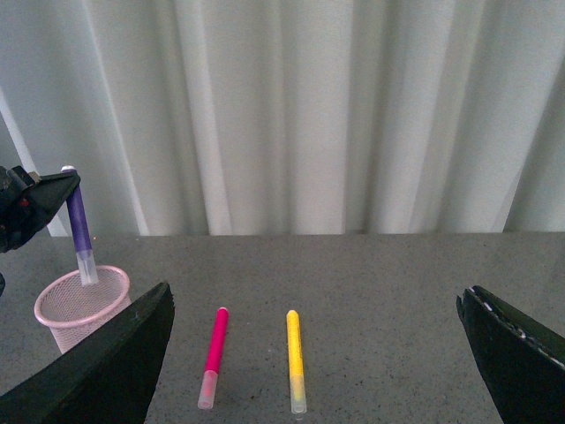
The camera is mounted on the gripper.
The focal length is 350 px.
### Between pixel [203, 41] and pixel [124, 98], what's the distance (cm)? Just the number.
14.9

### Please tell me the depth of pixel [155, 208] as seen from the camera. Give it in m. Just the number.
0.638

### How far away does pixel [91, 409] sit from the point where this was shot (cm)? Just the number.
6.5

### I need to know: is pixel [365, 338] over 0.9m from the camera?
no

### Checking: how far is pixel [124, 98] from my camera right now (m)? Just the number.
0.522

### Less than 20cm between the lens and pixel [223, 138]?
no

